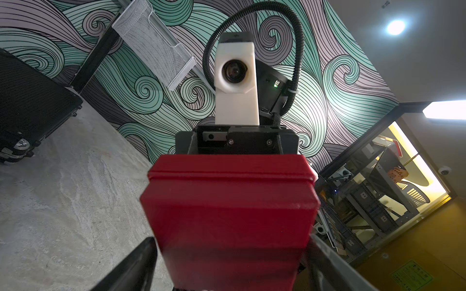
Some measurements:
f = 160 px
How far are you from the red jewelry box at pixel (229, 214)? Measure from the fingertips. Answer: 2.3 cm.
